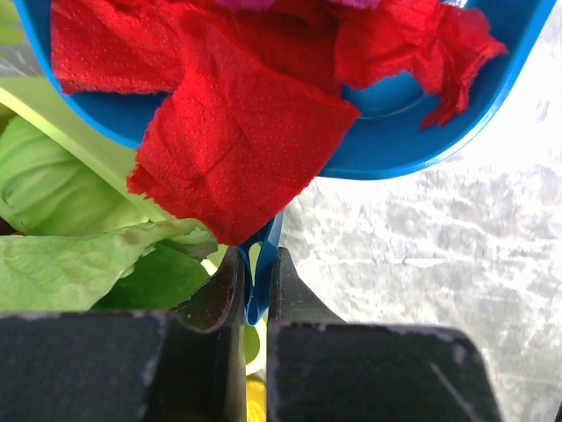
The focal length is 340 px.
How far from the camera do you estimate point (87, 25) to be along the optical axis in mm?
87

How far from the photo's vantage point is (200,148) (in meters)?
0.090

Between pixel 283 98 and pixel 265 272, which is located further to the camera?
pixel 265 272

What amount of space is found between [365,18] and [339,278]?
0.239m

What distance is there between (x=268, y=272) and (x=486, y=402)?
92 millimetres

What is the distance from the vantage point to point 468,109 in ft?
0.253

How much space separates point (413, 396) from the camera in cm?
3.0

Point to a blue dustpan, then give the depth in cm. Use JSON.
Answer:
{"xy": [399, 132], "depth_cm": 9.4}

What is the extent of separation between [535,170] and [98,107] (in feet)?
0.753

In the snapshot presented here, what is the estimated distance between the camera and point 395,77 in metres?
0.095

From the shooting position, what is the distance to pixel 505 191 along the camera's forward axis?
0.214 meters

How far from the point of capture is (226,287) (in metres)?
0.095

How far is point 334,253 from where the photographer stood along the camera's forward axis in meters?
0.280

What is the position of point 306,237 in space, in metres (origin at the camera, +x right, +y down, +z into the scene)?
(0.021, 0.020, 0.278)

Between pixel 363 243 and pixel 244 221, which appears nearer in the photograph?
pixel 244 221

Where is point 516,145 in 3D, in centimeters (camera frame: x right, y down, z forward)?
(13.7, -3.9, 19.7)

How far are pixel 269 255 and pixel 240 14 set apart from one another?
0.073 m
